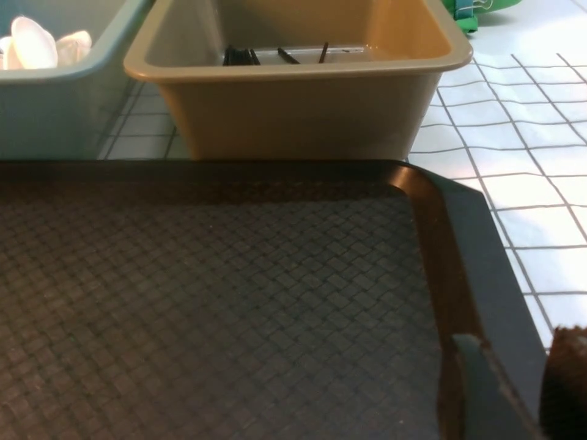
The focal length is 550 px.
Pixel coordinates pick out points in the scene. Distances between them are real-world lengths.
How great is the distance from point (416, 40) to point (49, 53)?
0.33 metres

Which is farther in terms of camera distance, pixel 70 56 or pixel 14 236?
pixel 70 56

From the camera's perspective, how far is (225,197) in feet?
1.31

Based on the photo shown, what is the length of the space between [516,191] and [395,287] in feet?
0.49

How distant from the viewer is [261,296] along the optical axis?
31.9 centimetres

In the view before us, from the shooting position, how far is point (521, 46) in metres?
0.62

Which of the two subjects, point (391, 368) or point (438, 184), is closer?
point (391, 368)

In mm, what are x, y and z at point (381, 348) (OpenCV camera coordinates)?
(45, 66, 284)

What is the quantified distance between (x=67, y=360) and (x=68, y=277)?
0.07 m

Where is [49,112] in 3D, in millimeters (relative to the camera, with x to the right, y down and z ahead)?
(-168, -74, 392)

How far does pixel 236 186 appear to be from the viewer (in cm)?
40.8

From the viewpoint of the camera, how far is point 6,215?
0.39 m

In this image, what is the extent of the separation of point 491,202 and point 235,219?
0.599ft

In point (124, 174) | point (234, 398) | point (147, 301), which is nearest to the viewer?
point (234, 398)

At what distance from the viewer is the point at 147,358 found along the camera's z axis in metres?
0.29

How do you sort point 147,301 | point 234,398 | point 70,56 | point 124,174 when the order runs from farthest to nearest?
point 70,56 → point 124,174 → point 147,301 → point 234,398

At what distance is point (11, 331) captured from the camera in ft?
1.01

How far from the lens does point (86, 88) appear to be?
1.300ft

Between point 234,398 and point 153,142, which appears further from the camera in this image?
point 153,142

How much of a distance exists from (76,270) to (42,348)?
0.06 m

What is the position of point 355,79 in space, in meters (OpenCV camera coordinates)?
(0.041, -0.092, 0.364)

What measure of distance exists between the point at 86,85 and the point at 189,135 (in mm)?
77

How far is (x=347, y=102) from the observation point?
0.38 metres
